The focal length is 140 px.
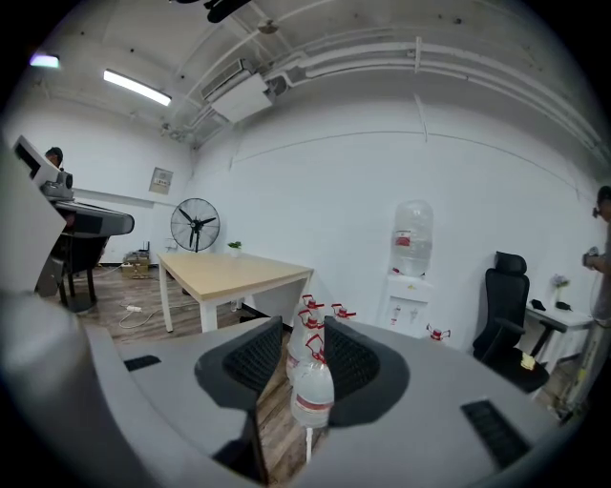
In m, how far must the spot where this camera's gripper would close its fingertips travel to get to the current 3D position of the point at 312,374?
0.638

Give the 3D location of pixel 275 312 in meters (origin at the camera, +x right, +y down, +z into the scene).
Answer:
(-0.328, 0.711, 1.488)

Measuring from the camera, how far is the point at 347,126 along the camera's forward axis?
118.3cm

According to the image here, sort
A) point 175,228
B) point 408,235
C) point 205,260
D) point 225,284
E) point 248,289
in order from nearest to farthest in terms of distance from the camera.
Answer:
point 225,284, point 248,289, point 408,235, point 205,260, point 175,228

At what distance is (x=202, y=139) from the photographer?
2405mm

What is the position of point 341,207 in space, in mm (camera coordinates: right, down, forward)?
(311, -349, 1202)

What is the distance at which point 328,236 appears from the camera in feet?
4.084

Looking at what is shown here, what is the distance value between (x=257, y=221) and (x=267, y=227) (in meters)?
0.187

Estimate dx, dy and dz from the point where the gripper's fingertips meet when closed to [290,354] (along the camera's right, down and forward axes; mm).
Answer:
(-86, 628, 689)

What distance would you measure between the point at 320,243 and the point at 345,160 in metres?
0.813

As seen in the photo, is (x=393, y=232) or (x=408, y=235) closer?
(x=408, y=235)

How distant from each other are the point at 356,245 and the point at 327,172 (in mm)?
741

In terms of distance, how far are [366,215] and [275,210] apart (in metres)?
0.927

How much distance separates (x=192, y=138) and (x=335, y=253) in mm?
3930

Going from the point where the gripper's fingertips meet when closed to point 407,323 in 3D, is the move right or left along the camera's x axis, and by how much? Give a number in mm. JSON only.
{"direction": "right", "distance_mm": 644}

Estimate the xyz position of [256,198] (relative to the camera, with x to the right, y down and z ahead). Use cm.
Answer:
(-59.7, -59.6, 165.4)

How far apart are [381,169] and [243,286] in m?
1.326

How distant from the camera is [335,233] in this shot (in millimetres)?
1218

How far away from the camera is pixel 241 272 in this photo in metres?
0.842

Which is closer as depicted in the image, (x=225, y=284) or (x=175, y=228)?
(x=225, y=284)

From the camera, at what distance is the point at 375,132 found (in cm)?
106.4

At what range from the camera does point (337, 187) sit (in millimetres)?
1221

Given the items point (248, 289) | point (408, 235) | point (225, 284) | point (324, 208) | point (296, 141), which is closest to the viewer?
point (225, 284)

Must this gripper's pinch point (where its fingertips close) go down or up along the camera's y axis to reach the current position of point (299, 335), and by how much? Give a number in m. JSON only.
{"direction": "down", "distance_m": 0.483}

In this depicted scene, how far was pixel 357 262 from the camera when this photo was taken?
1128mm

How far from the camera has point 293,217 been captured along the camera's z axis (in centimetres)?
140.9
